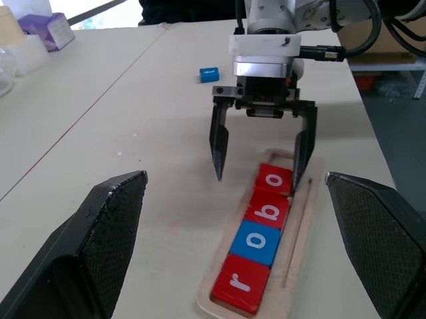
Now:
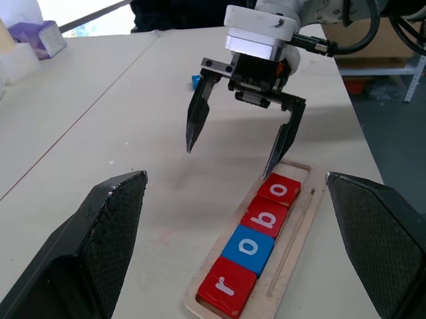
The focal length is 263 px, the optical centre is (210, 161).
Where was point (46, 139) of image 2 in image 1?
[55, 131]
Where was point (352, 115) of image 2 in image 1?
[363, 112]
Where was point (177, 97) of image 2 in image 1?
[185, 90]
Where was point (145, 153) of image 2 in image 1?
[153, 146]
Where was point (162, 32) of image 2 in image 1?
[169, 25]
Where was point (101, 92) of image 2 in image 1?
[109, 85]
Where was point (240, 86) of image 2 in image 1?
moved
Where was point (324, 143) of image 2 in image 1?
[333, 139]
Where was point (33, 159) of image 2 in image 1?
[43, 150]
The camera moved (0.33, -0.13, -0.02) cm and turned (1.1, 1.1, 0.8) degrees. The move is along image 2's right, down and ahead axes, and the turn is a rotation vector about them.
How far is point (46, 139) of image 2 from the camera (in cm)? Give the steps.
Match in image 1: (55, 131)
Lens distortion: small
Corrected for the turn = (55, 131) rotated by (-1.1, -1.1, -0.8) degrees = (48, 138)
Disparity in x = 48 − 46 = 2 px, too small to triangulate
Depth ≈ 33.3 cm
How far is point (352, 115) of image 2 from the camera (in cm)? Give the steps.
Match in image 1: (363, 112)
Lens distortion: small
Corrected for the turn = (363, 112) rotated by (-1.1, -1.1, -0.8) degrees = (355, 116)
Disparity in x = 355 − 352 = 3 px, too small to triangulate
Depth ≈ 31.8 cm
